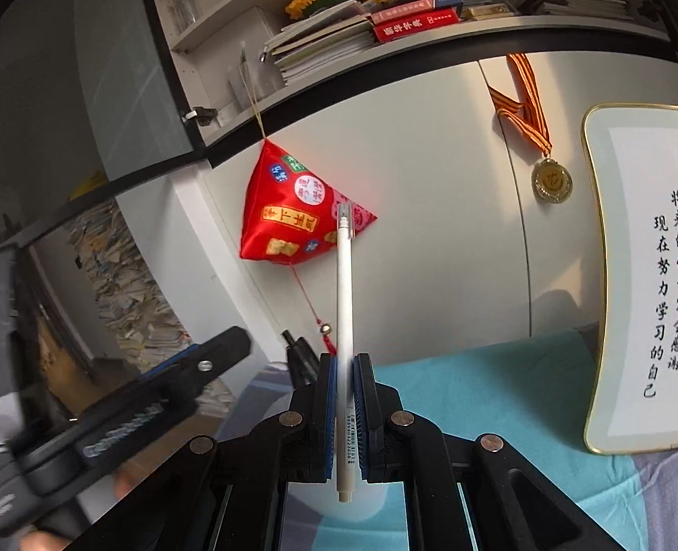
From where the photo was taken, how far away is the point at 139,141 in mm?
376

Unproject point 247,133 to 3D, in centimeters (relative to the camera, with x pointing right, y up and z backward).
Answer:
(-16.5, 25.6, -46.3)

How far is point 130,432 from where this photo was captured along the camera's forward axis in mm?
66

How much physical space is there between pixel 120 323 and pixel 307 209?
1205 mm

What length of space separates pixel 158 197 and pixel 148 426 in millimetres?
546

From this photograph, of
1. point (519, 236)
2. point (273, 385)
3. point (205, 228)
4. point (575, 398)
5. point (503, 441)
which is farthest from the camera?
point (205, 228)

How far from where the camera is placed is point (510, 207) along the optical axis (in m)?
0.38

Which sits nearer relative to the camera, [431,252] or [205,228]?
[431,252]

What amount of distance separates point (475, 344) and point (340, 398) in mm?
490

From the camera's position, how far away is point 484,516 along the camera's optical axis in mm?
46

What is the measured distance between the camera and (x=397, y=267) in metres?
0.48

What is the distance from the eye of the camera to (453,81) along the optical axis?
0.32 meters

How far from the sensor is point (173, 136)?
1.446 feet

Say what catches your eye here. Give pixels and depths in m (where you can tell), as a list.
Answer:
- white pen [344, 304]: 0.136 m
- framed text [662, 276]
- medal [552, 182]: 0.323 m

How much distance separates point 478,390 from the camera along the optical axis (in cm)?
23.4

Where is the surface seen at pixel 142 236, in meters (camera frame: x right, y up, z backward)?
(-0.452, 0.093, -0.556)

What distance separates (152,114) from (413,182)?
48.7cm

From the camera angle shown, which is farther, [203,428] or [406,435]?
[203,428]
